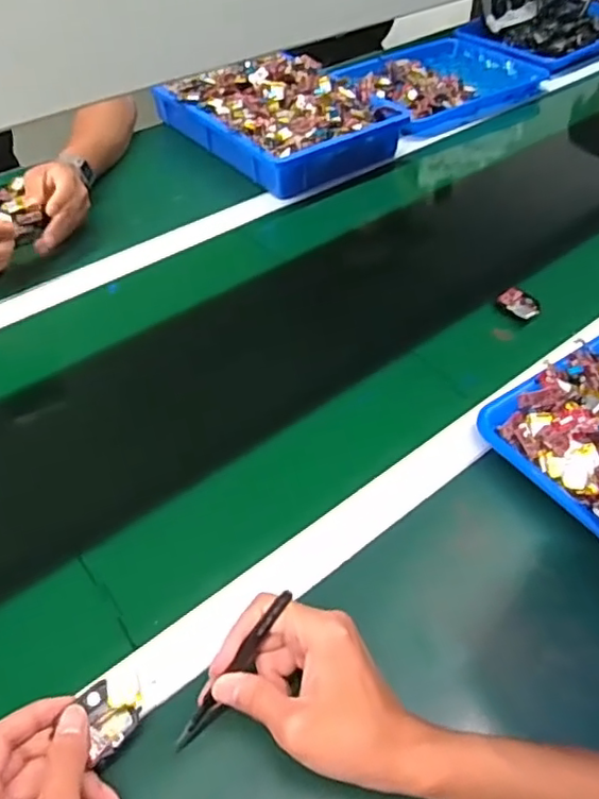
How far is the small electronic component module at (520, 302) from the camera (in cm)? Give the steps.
Opposite edges: (499, 295), (538, 315)
Real size ≈ 4.9 cm
Size in the image = √((538 - 499)² + (315 - 295)²) = 44 px
Focal length ≈ 630 px
Distance from the camera = focal length × real size / size in the image = 630 × 4.9 / 44 = 70.2 cm
